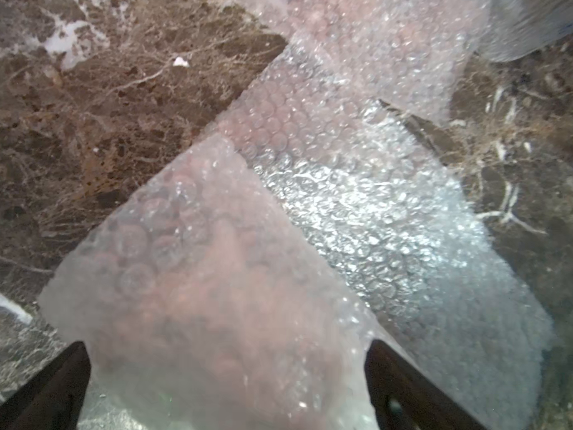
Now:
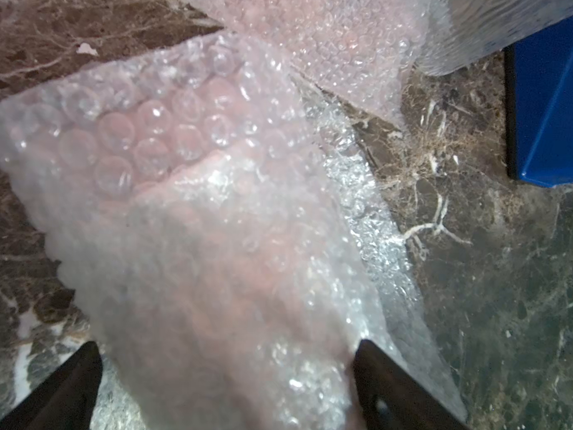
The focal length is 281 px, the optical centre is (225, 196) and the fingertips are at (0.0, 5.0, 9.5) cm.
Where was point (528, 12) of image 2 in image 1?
out of view
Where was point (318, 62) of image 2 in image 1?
[368, 65]
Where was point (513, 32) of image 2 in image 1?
out of view
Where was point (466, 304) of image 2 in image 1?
[539, 296]
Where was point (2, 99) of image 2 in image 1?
[122, 104]
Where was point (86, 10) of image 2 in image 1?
[179, 30]
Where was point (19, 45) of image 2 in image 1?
[132, 63]
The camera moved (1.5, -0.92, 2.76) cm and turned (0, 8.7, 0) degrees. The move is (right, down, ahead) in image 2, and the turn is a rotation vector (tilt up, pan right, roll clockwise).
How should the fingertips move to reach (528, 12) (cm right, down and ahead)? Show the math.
Same point in image 1: out of view, so can't triangulate
Estimated depth: about 16.9 cm
Right of the camera: about 18.4 cm
Down from the camera: about -10.4 cm
Offset = (right, down, depth) - fingertips = (18.4, -10.4, 16.9) - (0.0, 5.0, 9.5) = (18.4, -15.4, 7.4) cm
Is that point where the fingertips would close? no
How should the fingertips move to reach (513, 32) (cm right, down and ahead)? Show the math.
Same point in image 1: out of view, so can't triangulate
Estimated depth: about 17.9 cm
Right of the camera: about 18.5 cm
Down from the camera: about -9.9 cm
Offset = (right, down, depth) - fingertips = (18.5, -9.9, 17.9) - (0.0, 5.0, 9.5) = (18.5, -14.9, 8.4) cm
Is that point where the fingertips would close? no
